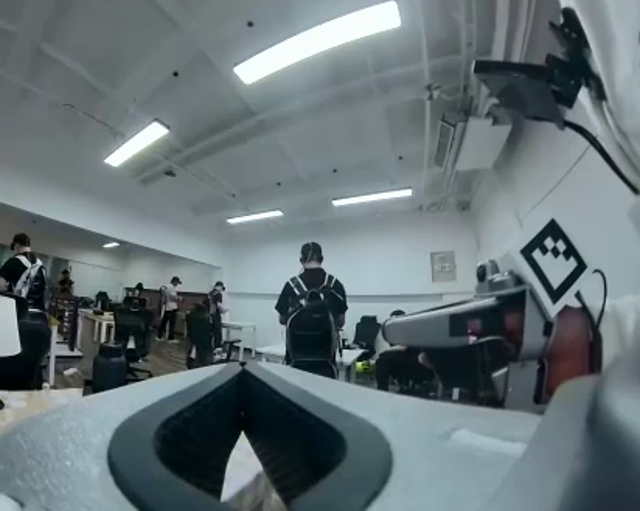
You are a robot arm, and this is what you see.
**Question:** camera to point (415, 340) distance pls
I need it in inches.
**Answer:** 8.6 in

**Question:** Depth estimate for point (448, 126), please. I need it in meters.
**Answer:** 2.274 m

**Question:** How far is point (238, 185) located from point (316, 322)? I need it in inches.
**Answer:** 142.1 in

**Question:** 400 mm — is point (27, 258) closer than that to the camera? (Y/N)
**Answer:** N

